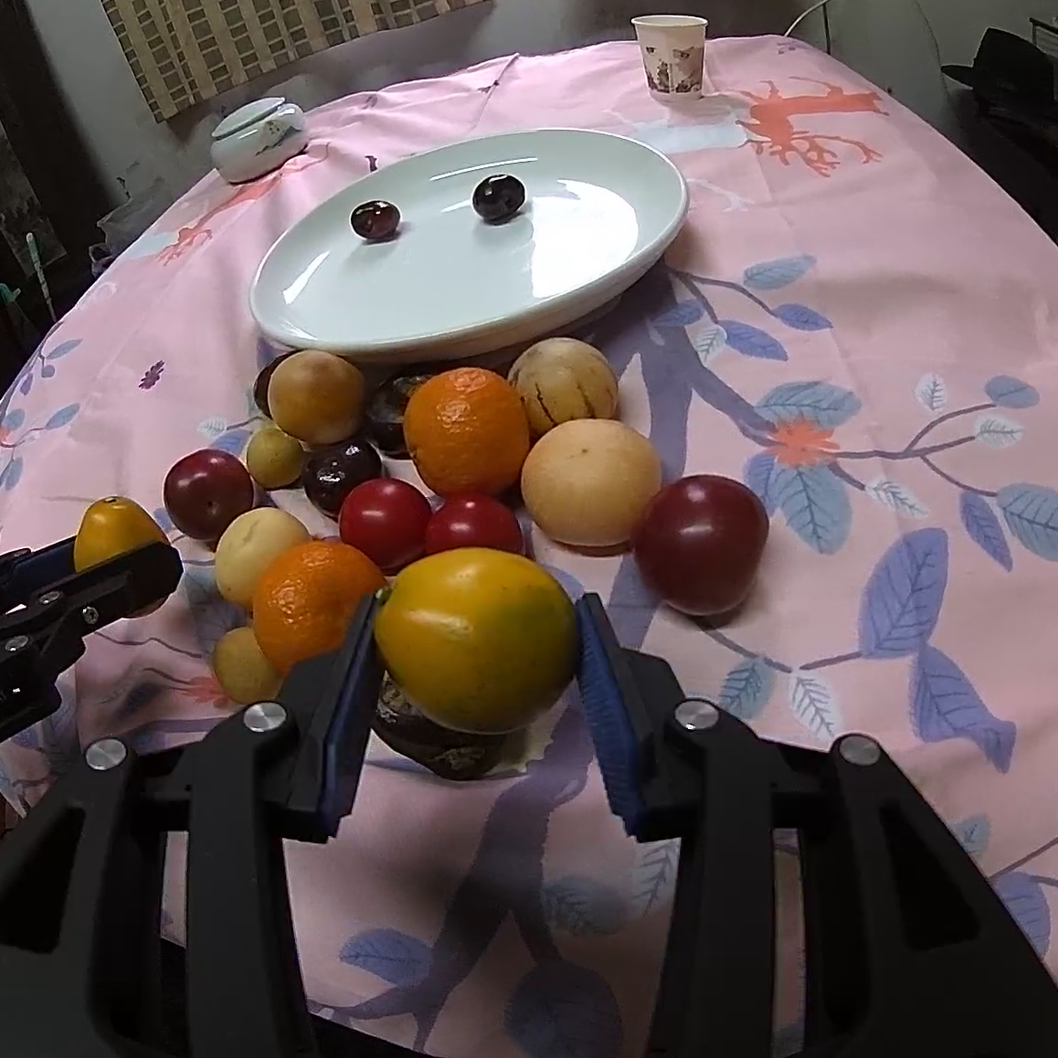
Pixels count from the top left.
### If the arm must grab whichever item is horizontally nearer the left edge of the image, which does it take, the yellow lemon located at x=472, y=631 or the paper cup?
the yellow lemon

### If you stood facing the lens, would the paper cup be on your right compared to the yellow lemon?
no

### Suppose a depth sensor read the paper cup as exactly as far away as the yellow lemon, and the reading for the yellow lemon was accurate. Was the reading for the paper cup too high or too low?
too low

